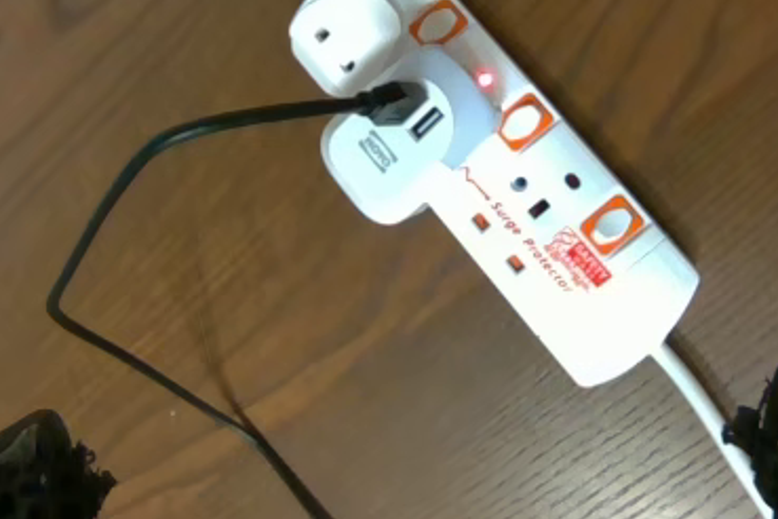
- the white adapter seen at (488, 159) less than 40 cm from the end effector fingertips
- yes
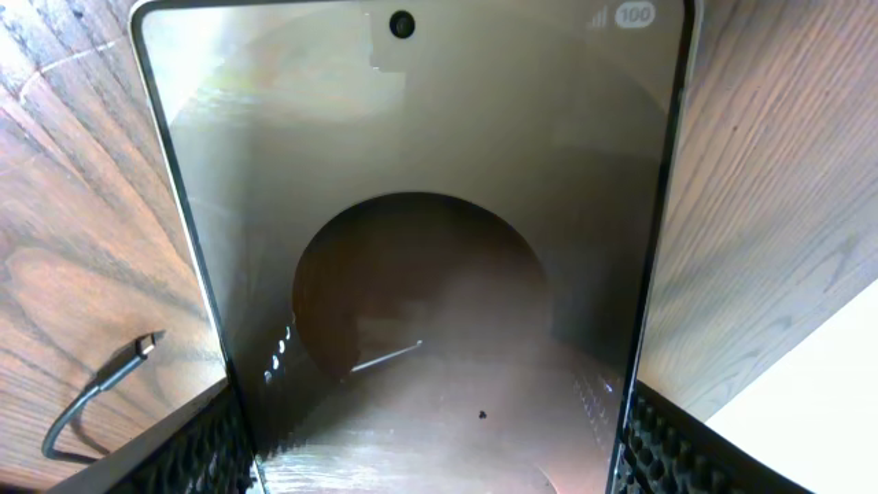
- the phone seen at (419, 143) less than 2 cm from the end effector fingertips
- no
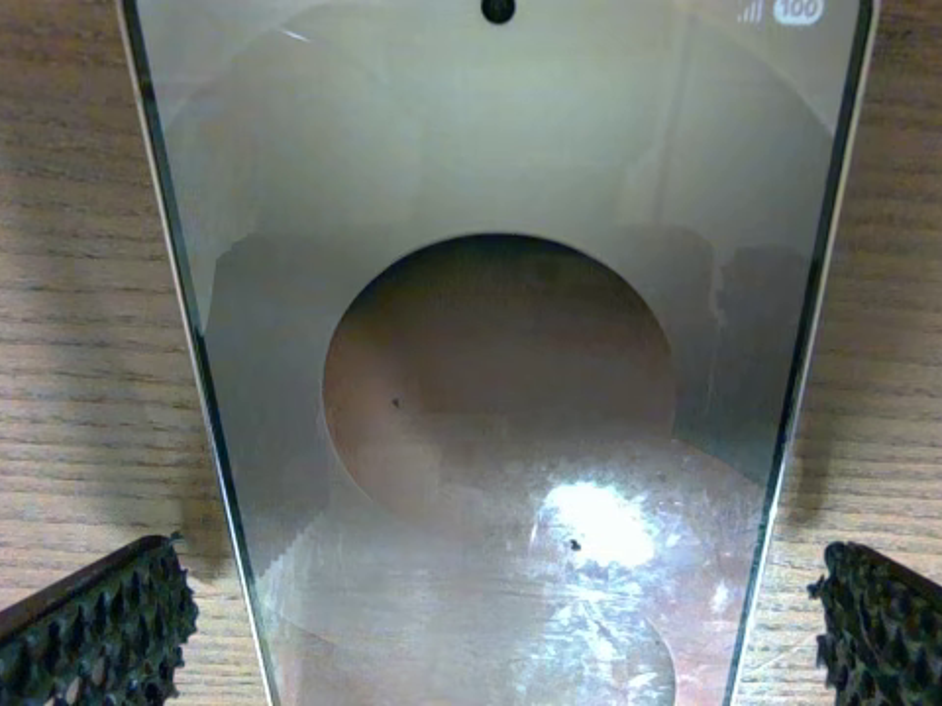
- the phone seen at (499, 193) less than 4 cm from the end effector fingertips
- no
